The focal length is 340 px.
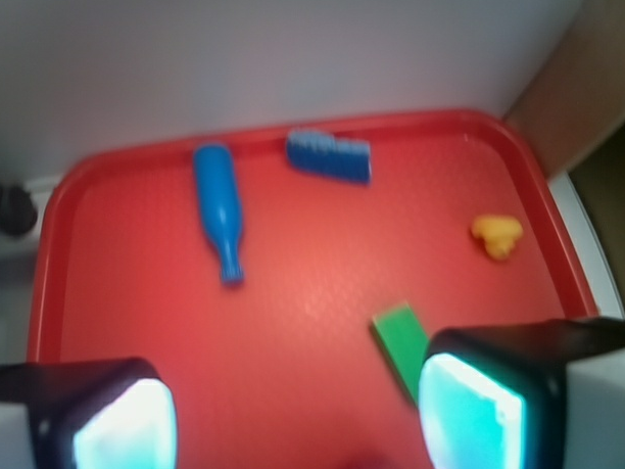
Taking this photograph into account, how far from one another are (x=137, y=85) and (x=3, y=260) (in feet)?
0.68

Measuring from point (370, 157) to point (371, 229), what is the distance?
0.06 meters

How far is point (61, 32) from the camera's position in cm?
19.4

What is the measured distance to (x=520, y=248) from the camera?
0.27 metres

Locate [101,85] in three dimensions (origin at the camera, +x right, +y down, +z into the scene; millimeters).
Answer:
(-155, -111, 235)

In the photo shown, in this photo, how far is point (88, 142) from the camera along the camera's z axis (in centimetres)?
27.7

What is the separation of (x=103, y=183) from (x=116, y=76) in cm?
9.5

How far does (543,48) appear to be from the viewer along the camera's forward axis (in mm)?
256

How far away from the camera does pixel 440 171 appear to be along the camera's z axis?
29.1 centimetres

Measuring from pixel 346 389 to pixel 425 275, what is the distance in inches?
4.03

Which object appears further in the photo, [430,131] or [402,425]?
[430,131]

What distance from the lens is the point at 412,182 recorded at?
286 mm

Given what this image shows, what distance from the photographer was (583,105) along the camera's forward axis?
24.2cm

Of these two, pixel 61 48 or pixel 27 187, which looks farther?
pixel 27 187

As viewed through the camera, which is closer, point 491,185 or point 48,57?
point 48,57

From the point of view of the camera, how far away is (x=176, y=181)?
0.922 ft

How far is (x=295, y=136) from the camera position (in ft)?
0.90

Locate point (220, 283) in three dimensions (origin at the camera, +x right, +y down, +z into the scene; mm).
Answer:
(-69, 37, 249)

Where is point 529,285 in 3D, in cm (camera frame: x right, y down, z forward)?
(17.0, 4.0, 25.9)

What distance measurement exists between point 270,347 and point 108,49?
232 millimetres
